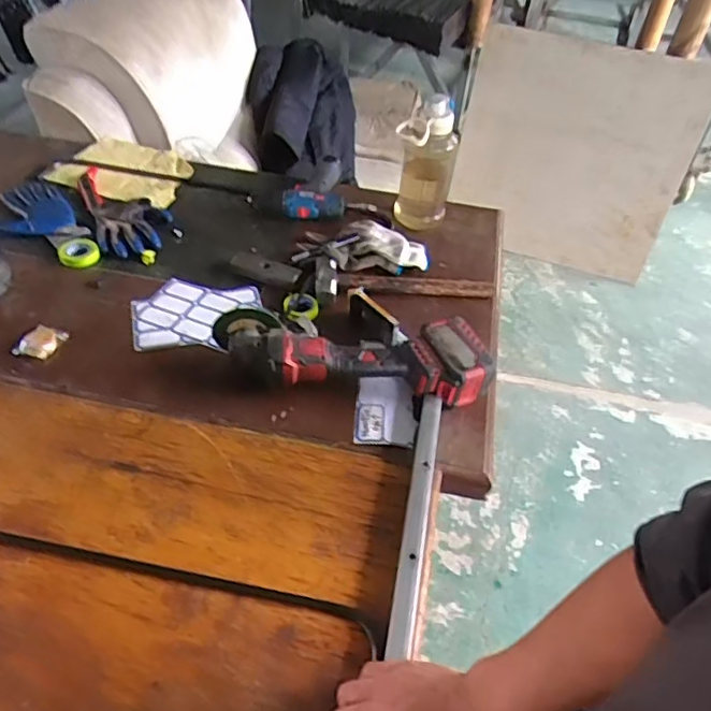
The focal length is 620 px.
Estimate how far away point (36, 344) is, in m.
0.93
